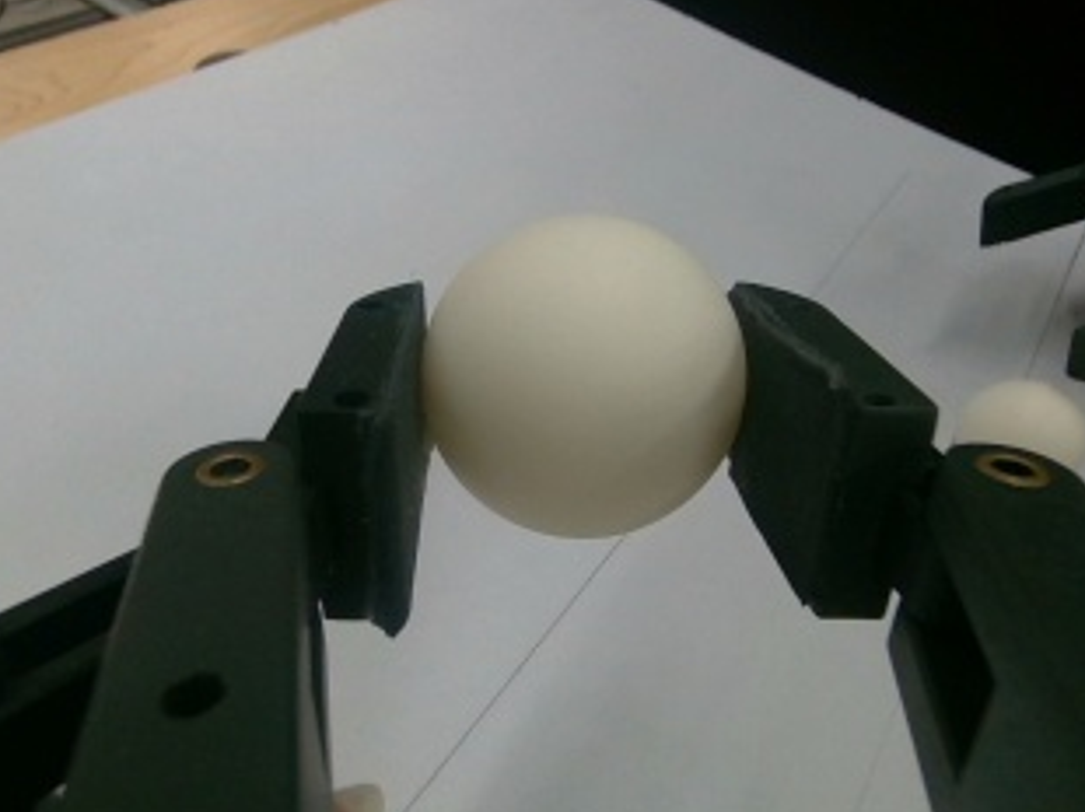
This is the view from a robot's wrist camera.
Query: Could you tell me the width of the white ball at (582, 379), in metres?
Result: 0.044 metres
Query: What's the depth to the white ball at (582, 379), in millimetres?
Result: 97 millimetres
